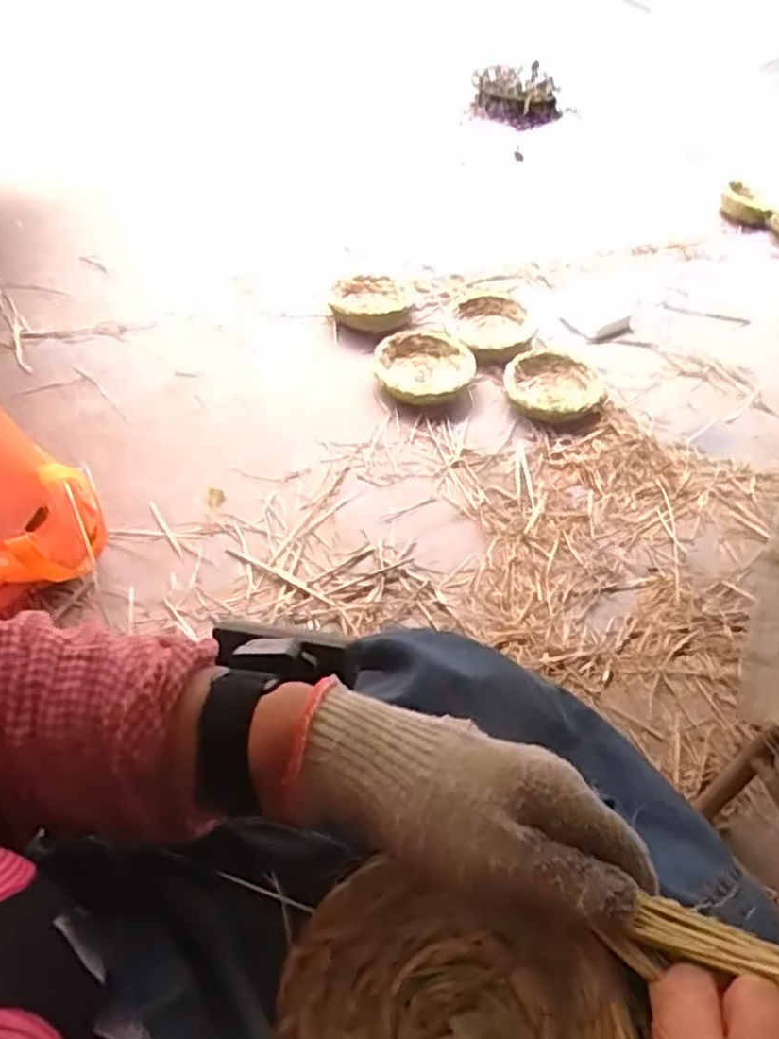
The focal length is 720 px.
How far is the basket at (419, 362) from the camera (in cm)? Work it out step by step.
Edge pixels: (373, 367), (476, 367)
True span ~ 19.5 cm
Apparent span = 476 - 373 = 103 px
Depth = focal length * true span / apparent span = 720 * 19.5 / 103 = 136.3 cm
